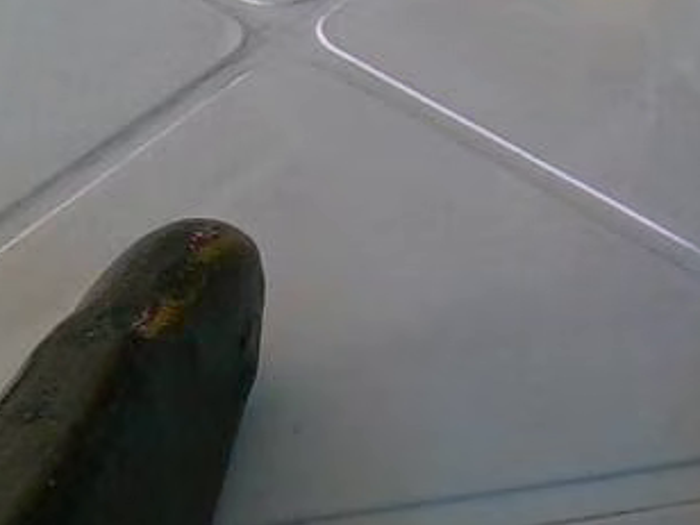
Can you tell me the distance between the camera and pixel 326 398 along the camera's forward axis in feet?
0.35

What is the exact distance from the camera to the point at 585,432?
4.07 inches

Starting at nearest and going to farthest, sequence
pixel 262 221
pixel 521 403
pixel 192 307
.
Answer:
pixel 192 307 → pixel 521 403 → pixel 262 221

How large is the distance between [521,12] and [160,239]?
0.322 feet

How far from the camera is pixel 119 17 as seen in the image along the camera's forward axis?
0.538 feet

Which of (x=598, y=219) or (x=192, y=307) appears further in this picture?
(x=598, y=219)

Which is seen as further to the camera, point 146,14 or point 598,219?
point 146,14

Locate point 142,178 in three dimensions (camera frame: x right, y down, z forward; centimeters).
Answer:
(-2.8, -1.2, 13.4)

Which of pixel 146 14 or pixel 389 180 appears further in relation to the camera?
pixel 146 14

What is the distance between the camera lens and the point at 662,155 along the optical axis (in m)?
0.14

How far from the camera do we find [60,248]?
0.12 meters

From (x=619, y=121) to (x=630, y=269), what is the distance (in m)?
0.03

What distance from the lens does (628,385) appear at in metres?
0.11

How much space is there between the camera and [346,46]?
0.520ft

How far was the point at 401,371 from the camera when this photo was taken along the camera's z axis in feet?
0.36

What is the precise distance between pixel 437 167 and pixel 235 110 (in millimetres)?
33

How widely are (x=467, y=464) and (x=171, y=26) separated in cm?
9.7

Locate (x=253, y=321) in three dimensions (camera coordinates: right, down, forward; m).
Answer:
(-0.010, 0.006, 0.101)

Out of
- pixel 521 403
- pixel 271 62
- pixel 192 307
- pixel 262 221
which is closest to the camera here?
pixel 192 307

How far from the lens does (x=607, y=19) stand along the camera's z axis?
0.548 feet

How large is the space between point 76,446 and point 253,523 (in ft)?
0.11

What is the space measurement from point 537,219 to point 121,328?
6.8 cm

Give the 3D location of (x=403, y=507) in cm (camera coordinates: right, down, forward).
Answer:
(0.6, 2.6, 9.7)
